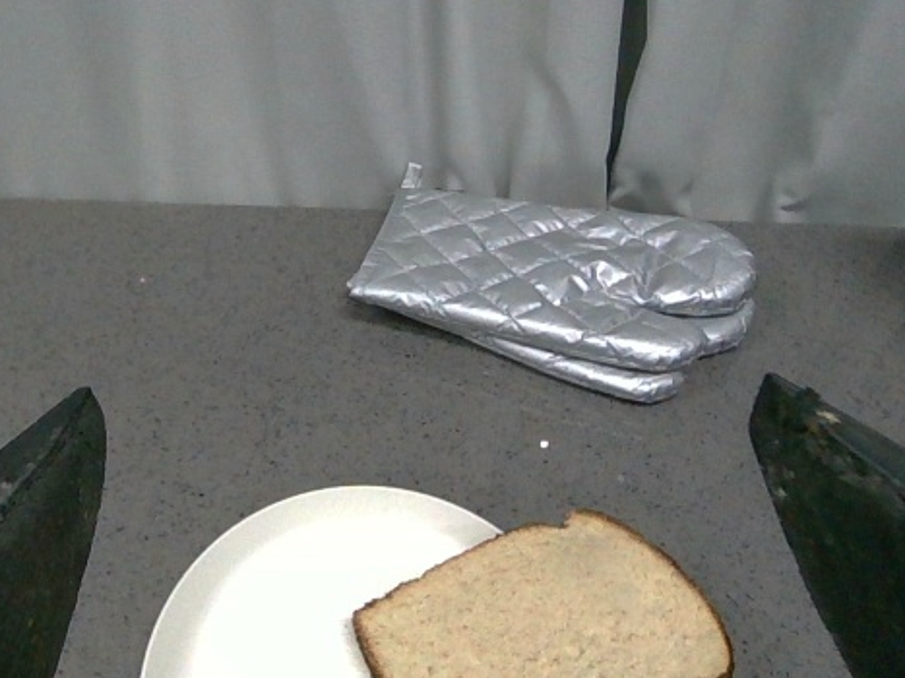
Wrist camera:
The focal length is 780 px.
Operator: how far is the bread in front of gripper along the direction its pointing
Answer in m. No need to be exact. Just the number.
Robot: 0.12
Operator: what sideways move puts the gripper in line with the bread? Answer in m. No need to be exact.
Robot: right by 0.07
Operator: As viewed from the wrist camera, by how much is the bread above or below the gripper's line? Answer in m. No need to be exact.
Robot: down by 0.23
